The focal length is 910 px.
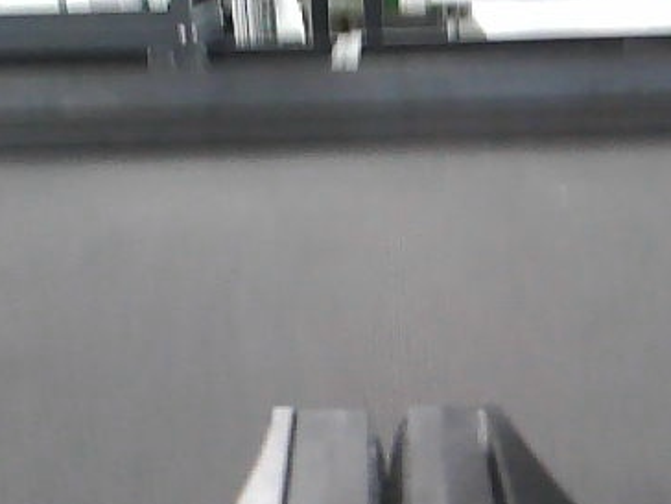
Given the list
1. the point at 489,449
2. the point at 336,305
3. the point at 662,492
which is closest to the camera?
the point at 489,449

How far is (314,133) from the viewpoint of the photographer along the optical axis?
0.920 metres

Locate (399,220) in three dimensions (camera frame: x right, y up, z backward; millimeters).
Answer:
(50, 25, -716)

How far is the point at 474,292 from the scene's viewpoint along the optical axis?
0.581 metres

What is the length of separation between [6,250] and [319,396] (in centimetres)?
33.9

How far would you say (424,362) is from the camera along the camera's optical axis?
499mm

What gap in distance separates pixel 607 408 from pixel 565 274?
0.167 metres

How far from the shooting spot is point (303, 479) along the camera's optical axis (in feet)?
0.326

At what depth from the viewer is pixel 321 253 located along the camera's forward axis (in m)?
0.660

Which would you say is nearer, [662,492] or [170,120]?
[662,492]

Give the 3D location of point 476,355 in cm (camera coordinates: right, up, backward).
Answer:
(7.8, -5.7, -50.4)

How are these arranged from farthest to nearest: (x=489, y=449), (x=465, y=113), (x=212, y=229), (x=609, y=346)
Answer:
1. (x=465, y=113)
2. (x=212, y=229)
3. (x=609, y=346)
4. (x=489, y=449)

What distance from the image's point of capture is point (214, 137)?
930mm

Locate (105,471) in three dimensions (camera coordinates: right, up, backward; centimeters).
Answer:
(-10.4, -9.9, -42.3)

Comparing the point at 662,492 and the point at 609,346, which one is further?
the point at 609,346

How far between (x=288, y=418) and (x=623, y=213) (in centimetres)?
63.5

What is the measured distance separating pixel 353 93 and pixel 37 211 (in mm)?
315

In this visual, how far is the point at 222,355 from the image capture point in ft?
1.714

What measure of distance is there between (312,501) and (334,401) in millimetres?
377

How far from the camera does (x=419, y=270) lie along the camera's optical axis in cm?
62.1

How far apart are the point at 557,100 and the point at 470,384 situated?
0.486 m

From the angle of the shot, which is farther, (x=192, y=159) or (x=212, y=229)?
(x=192, y=159)

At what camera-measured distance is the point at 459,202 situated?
0.749 metres
